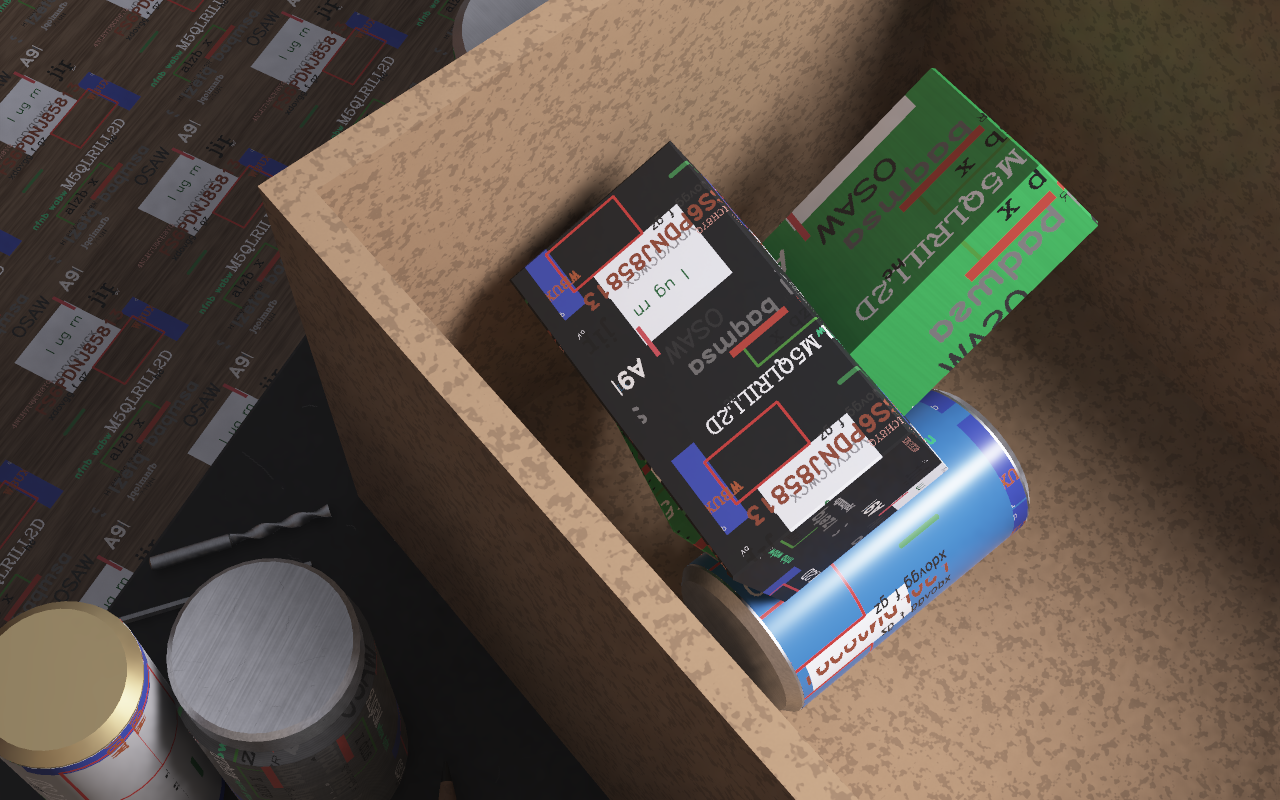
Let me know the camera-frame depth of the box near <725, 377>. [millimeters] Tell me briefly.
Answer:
591 millimetres from the camera.
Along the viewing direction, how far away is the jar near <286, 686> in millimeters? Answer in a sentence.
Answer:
The camera is 564 millimetres from the jar near <286, 686>.
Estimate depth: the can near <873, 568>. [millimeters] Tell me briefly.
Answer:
644 millimetres, roughly.
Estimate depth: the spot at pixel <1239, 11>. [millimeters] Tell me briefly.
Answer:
588 millimetres, roughly.
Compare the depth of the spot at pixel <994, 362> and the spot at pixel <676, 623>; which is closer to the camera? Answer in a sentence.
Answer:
The closer one is the spot at pixel <676, 623>.
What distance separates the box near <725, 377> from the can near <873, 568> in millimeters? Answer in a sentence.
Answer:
It's about 102 millimetres.
